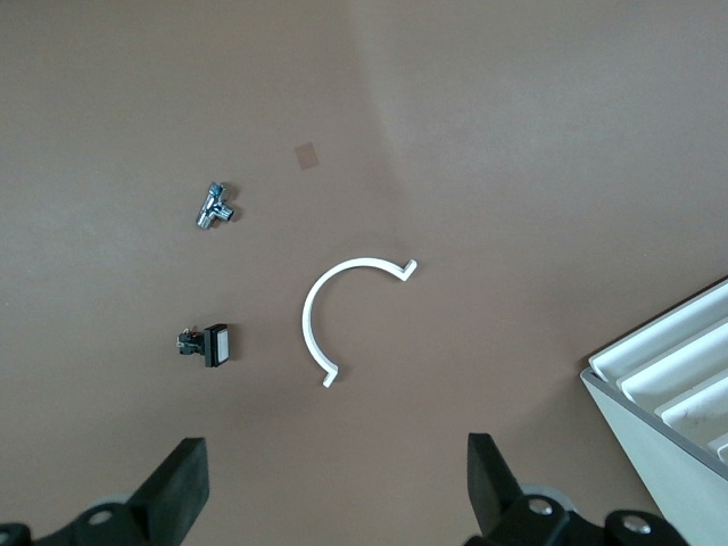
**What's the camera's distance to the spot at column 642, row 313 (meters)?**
About 0.583 meters from the camera.

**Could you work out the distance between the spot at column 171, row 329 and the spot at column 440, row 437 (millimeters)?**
My estimate is 391 millimeters.

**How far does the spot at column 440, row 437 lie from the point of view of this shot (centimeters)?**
Depth: 60.2 centimeters.

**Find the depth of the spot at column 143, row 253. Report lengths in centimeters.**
It's roughly 56.9 centimeters from the lens.

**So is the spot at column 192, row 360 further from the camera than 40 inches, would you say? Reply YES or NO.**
NO

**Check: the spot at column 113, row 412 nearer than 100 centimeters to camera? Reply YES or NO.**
YES

